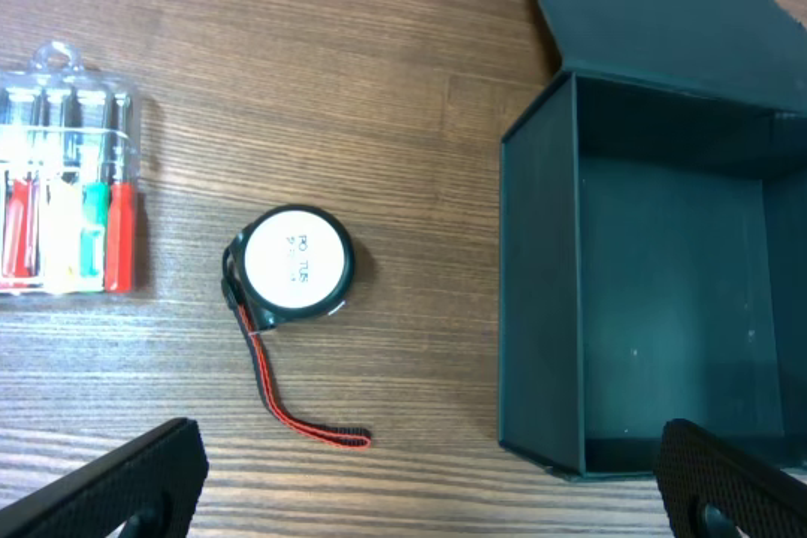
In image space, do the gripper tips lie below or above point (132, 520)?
Above
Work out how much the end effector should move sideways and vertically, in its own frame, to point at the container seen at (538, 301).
Right: 5.1 cm and down: 4.4 cm
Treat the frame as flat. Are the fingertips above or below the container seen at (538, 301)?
Below
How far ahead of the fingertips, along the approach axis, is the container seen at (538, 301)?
Around 13.4 cm
